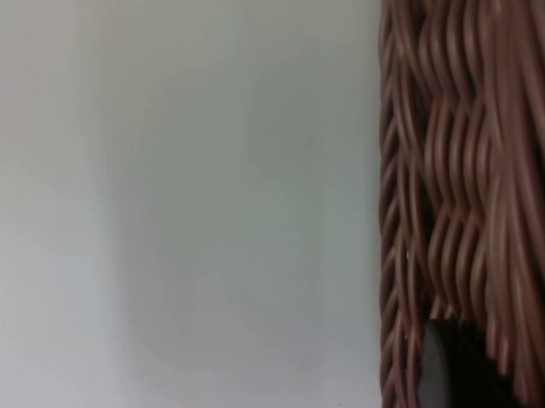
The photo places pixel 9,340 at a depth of 23.0 centimeters.
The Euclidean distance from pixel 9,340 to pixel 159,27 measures 15.1 centimeters.
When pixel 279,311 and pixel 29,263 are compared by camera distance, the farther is pixel 279,311.
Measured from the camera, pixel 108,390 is 24.7 centimeters away.
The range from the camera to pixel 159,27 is 22.9 centimeters.
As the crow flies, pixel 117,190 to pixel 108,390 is 9.5 centimeters.
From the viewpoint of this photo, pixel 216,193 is 24.9 centimeters away.
